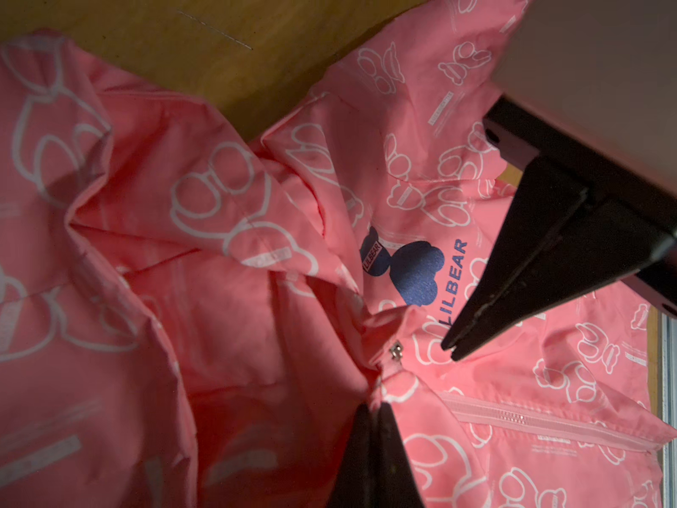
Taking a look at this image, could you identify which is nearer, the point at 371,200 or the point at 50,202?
the point at 50,202

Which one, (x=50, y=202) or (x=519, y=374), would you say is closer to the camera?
(x=50, y=202)

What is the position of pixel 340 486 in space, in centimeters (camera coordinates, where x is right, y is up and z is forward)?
(0.1, -4.9, 6.4)

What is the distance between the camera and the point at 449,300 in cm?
19.4

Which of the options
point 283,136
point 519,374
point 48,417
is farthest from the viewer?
point 519,374

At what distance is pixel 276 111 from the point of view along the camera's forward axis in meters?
0.221

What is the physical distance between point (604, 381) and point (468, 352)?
0.213 metres

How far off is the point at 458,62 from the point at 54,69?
0.267m

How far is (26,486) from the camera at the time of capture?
12.4 centimetres

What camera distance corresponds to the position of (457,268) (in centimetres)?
20.0

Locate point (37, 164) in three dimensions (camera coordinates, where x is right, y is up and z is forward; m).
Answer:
(-0.127, 0.035, 0.132)

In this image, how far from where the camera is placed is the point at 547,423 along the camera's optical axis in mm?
214

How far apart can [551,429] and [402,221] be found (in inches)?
7.84

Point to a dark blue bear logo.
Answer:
[414,272]

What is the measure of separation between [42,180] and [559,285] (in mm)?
212

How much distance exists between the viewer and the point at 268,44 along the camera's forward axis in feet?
0.776

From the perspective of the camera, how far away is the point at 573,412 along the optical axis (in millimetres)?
219

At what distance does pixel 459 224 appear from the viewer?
0.206m
